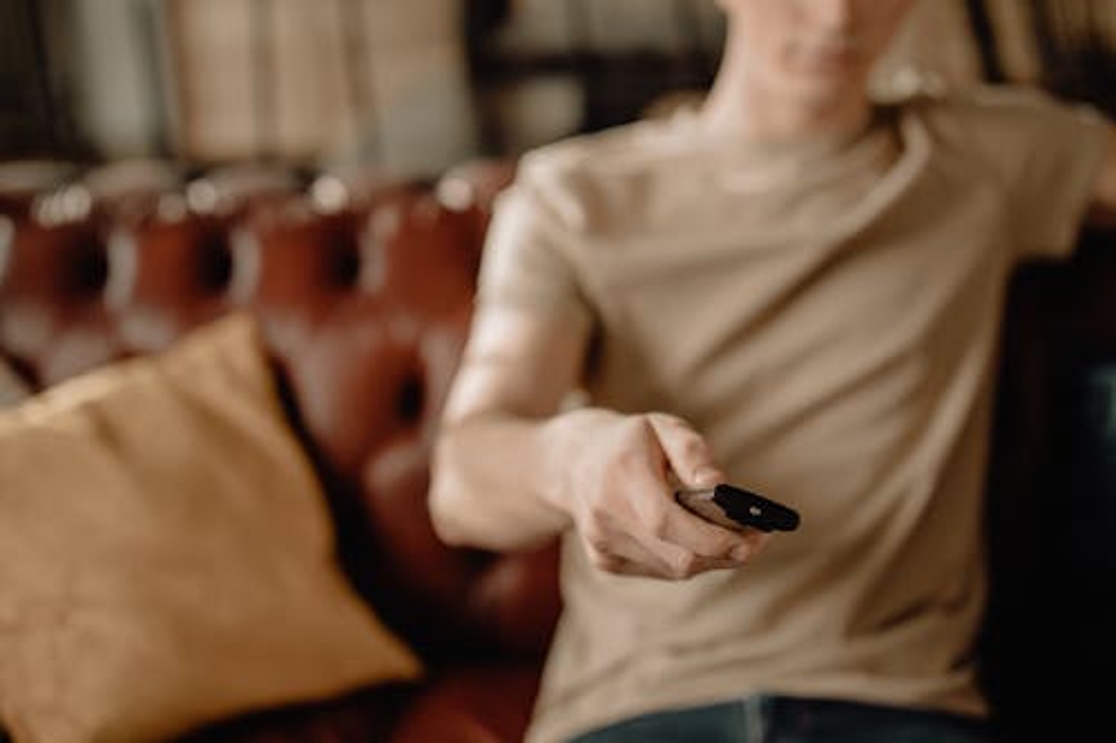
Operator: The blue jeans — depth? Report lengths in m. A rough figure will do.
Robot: Approx. 1.3 m
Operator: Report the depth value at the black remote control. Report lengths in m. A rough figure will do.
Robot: Approx. 1.0 m
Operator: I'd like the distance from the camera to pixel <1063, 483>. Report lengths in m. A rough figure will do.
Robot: Approx. 1.5 m
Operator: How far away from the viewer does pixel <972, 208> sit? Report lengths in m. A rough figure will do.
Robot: Approx. 1.4 m
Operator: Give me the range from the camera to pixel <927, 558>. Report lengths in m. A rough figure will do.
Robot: Approx. 1.4 m
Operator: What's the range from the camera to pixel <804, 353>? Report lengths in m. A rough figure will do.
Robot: Approx. 1.4 m
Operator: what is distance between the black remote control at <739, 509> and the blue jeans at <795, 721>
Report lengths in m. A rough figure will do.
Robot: Approx. 0.4 m
